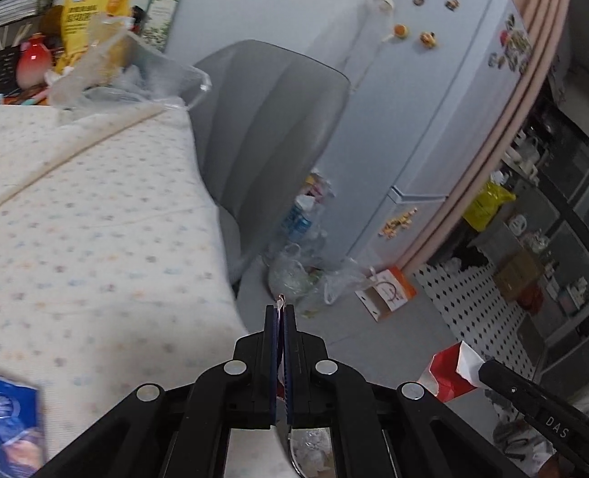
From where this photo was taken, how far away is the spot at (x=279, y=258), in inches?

about 41.0 inches

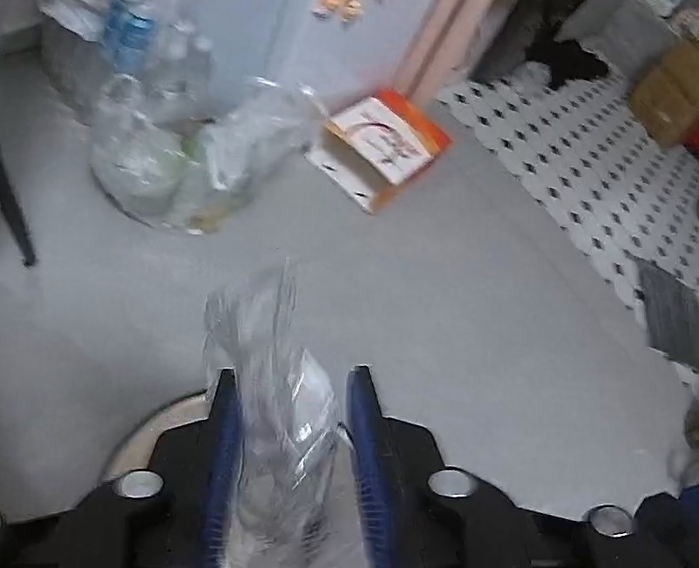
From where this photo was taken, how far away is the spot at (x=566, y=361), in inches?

about 46.9 inches

